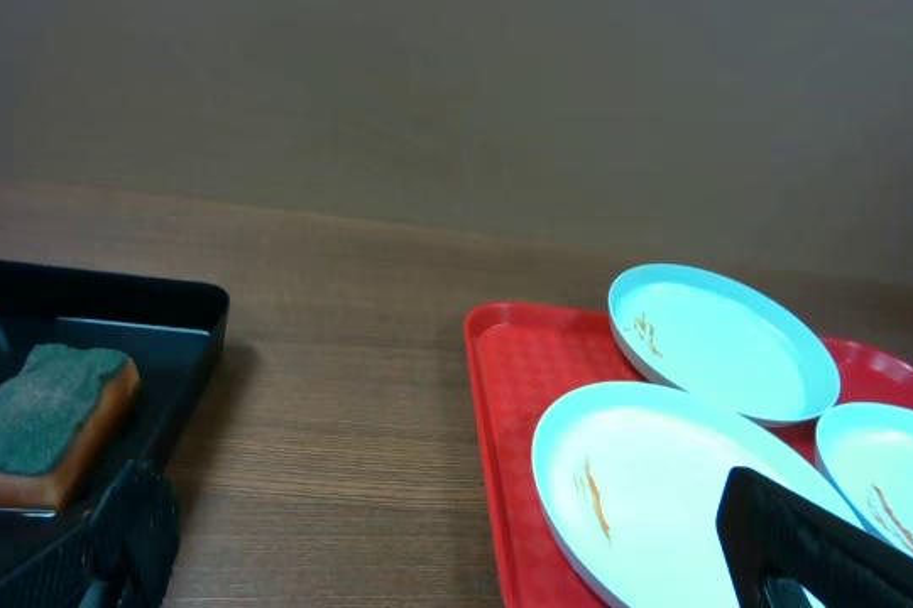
Question: Pushing the sponge at (x=31, y=421) leftward: does that bring it nearer the image centre?
Answer: No

Question: I want to add a text label beside the sponge at (x=31, y=421) on its side away from the gripper. Should it go to the right or left of the sponge at (x=31, y=421)?
Answer: Left

Question: To bring the plates at (x=668, y=490) to the middle of the view, should the image content be dragged left or right?
Answer: Left

